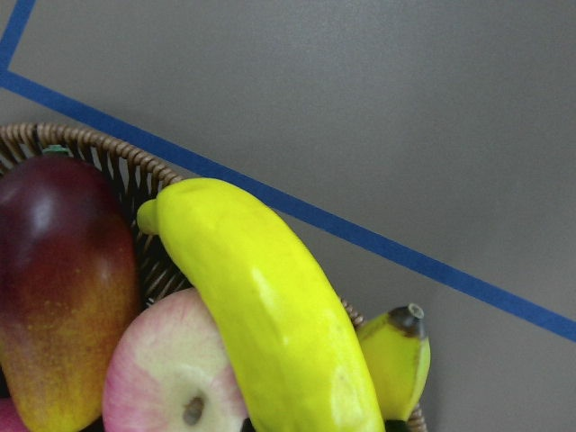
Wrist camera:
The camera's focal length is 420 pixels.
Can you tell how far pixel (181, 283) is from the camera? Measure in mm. 212 mm
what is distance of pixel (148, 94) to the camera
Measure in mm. 229 mm
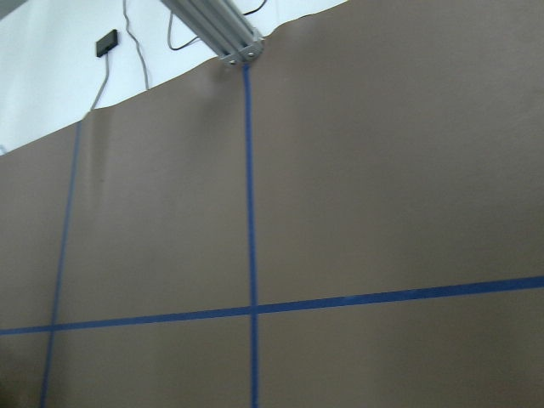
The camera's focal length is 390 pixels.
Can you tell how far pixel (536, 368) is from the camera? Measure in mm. 344 mm
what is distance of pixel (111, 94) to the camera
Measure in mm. 947 mm
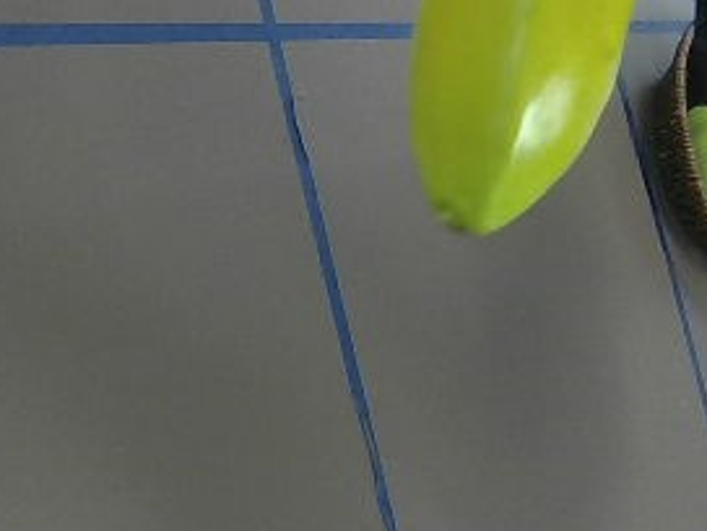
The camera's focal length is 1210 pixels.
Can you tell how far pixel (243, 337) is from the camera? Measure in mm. 597 mm
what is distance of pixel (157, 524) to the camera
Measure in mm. 536 mm
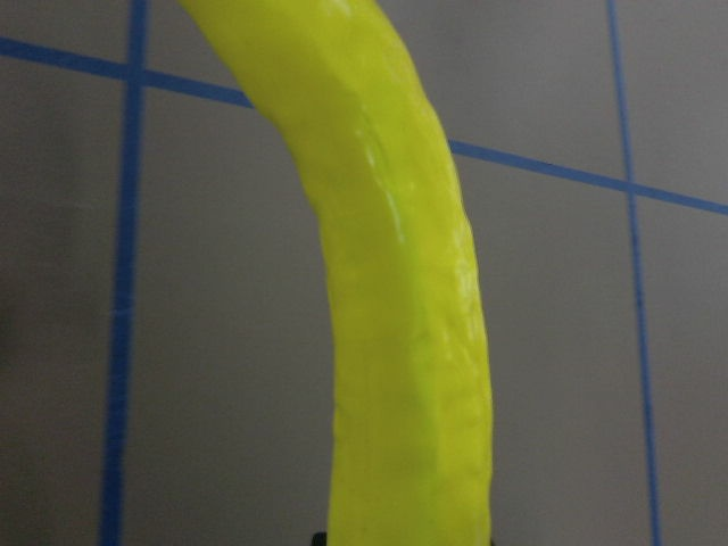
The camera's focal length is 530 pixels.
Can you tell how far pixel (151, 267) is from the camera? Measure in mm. 304 mm
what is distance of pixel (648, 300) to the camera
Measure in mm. 496 mm
